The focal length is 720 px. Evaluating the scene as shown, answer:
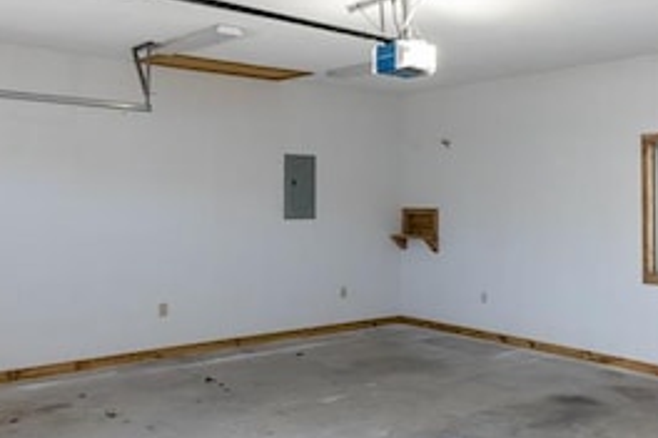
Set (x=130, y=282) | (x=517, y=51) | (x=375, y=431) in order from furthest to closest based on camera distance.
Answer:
(x=130, y=282) → (x=517, y=51) → (x=375, y=431)

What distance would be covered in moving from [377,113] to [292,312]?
2.42 metres

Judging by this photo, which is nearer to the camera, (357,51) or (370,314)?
(357,51)

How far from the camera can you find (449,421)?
4730mm

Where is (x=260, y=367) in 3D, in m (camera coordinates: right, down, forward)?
(-0.54, 1.27, 6.48)

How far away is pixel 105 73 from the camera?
6575mm

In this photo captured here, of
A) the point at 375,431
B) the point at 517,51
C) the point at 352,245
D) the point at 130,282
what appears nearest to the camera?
the point at 375,431

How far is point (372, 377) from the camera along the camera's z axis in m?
6.01

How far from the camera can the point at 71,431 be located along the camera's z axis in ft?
16.1

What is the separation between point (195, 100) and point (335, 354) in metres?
2.72

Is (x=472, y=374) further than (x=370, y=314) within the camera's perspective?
No

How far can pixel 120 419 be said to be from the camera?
5131 mm

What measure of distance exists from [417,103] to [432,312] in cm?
238

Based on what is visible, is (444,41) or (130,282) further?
(130,282)

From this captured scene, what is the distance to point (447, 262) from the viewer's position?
7781mm

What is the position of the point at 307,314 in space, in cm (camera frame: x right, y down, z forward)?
(-17, 100, 778)

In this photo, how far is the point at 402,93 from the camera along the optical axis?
8217mm

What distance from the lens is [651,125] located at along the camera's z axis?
5.62 meters

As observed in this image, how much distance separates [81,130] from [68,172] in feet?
1.22

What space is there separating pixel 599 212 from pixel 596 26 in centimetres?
199

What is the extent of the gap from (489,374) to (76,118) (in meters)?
4.07

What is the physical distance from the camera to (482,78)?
23.2 feet

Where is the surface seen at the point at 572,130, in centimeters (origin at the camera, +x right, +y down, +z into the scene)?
(225, -82, 634)
